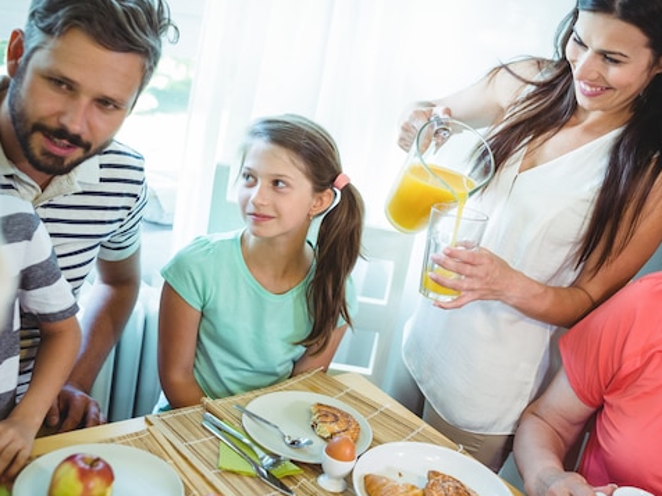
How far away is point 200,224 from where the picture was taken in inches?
76.4

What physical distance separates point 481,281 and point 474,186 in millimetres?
216

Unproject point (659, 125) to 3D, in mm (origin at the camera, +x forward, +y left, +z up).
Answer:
(1446, -700, 260)

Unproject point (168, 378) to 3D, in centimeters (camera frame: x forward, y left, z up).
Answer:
(159, 37, -30)

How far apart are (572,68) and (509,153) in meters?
0.22

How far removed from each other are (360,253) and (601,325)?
27.7 inches

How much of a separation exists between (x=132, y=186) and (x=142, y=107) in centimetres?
61

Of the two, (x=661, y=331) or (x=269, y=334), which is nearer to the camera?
(x=661, y=331)

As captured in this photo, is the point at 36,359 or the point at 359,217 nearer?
the point at 36,359

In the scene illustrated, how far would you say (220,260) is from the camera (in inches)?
63.8

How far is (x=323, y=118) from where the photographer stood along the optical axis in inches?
77.5

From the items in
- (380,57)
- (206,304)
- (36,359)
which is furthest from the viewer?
(380,57)

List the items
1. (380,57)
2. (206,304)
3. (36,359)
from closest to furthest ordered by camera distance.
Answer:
(36,359)
(206,304)
(380,57)

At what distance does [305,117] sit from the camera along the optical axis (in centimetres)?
180

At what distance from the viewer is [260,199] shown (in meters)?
1.56

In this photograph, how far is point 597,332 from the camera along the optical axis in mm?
1396

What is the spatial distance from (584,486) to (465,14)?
1404 mm

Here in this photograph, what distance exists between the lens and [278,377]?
1681 millimetres

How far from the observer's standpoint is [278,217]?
1.57 m

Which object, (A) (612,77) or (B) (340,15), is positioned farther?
(B) (340,15)

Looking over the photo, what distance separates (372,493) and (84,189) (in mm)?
860

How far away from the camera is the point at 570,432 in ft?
4.74

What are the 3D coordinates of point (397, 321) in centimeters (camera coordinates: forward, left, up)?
(224, -22, -24)
